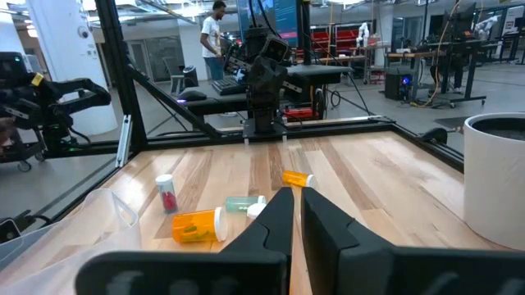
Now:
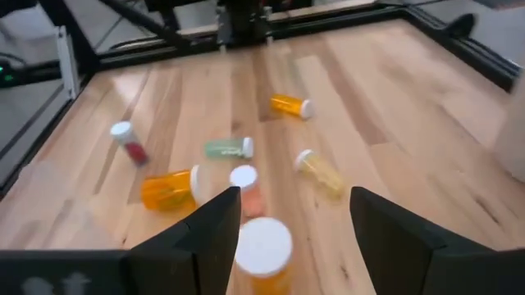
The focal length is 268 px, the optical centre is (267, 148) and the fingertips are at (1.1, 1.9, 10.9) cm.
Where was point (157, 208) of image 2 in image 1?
[180, 241]
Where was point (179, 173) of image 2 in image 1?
[205, 211]
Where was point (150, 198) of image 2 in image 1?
[177, 232]
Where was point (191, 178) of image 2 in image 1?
[215, 217]
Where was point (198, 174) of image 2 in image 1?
[220, 215]
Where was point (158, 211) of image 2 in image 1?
[182, 243]
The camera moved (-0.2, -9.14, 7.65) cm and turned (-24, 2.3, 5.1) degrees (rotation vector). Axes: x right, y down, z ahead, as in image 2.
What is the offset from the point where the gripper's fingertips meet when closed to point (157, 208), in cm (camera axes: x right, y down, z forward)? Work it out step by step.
In image 1: (180, 241)
Lens distortion: small
With the camera's turn undone = (180, 241) rotated by (24, -2.3, -5.1) degrees = (177, 133)
Disparity in y = 133 - 208 = -75 px
Pixels from centre = 133 - 148 = -15 px
Depth = (focal length × move down - pixels from centre × move ahead) / disparity = (268 × (-9.14) - (-15) × 7.65) / (-75) = (-2449.52 - (-114.75)) / (-75) = -2334.77 / (-75) = 31.1 cm
Right of the camera = (x - centre x) × depth / focal length = (157 - 267) × 31.1 / 268 = -12.8 cm
Down from the camera = (y - centre y) × depth / focal length = (208 - 148) × 31.1 / 268 = 7.0 cm
From the fingertips = (right, down, depth) - fingertips = (-12.8, 7.0, 31.1) - (1.1, 1.9, 10.9) = (-13.9, 5.1, 20.2) cm
Would closing now pinch that exact spot? no
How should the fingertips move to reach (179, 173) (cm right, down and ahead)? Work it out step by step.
In image 1: (205, 211)
Lens distortion: small
With the camera's turn undone = (205, 211) rotated by (24, -2.3, -5.1) degrees = (195, 103)
Disparity in y = 103 - 173 = -70 px
Pixels from centre = 103 - 148 = -45 px
Depth = (focal length × move down - pixels from centre × move ahead) / disparity = (268 × (-9.14) - (-45) × 7.65) / (-70) = (-2449.52 - (-344.25)) / (-70) = -2105.27 / (-70) = 30.1 cm
Right of the camera = (x - centre x) × depth / focal length = (179 - 267) × 30.1 / 268 = -9.9 cm
Down from the camera = (y - centre y) × depth / focal length = (173 - 148) × 30.1 / 268 = 2.8 cm
From the fingertips = (right, down, depth) - fingertips = (-9.9, 2.8, 30.1) - (1.1, 1.9, 10.9) = (-11.0, 0.9, 19.2) cm
Would closing now pinch that exact spot? no
